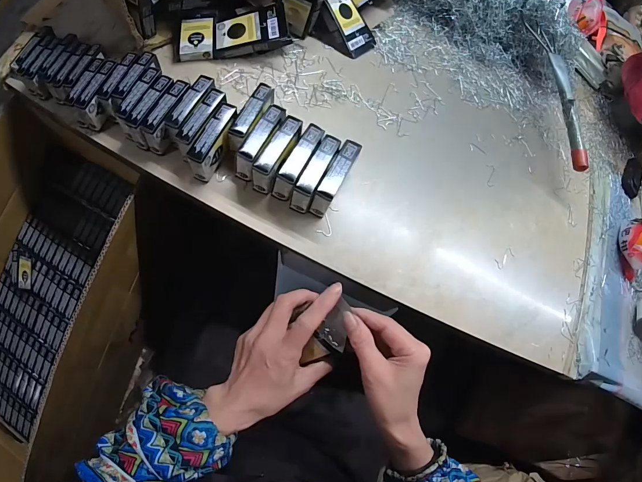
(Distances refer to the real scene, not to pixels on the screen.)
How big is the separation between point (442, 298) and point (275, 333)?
0.659ft

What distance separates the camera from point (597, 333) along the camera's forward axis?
0.43 metres

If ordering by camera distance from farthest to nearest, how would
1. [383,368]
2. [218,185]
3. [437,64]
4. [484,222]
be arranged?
[437,64] > [484,222] > [218,185] > [383,368]

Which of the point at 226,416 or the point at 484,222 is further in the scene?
the point at 484,222

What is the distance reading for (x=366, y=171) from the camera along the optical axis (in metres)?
0.42

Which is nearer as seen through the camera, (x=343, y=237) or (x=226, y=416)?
(x=226, y=416)

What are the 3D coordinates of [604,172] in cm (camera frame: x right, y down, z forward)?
(54.6, -12.3, 52.0)

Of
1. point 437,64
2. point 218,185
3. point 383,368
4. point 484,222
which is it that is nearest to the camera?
point 383,368

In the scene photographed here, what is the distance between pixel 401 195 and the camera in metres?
0.42

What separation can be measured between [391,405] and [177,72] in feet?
1.51

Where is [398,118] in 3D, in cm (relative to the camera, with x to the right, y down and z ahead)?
(10.3, -16.4, 45.0)

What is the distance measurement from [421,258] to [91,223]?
1.947 ft

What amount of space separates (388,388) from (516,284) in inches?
9.89

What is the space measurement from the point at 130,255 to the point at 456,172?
0.47 meters

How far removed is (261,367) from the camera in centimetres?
30.6

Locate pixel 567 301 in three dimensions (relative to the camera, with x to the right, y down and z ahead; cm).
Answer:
(36.2, 9.7, 43.1)

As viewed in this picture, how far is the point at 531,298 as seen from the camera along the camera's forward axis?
0.42 metres

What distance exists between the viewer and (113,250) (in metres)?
0.40

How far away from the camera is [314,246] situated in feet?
1.27

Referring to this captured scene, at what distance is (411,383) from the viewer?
0.29 metres

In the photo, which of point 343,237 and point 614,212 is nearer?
point 343,237

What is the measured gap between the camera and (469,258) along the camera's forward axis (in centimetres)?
41.8

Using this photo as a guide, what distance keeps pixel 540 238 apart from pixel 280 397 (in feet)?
1.34
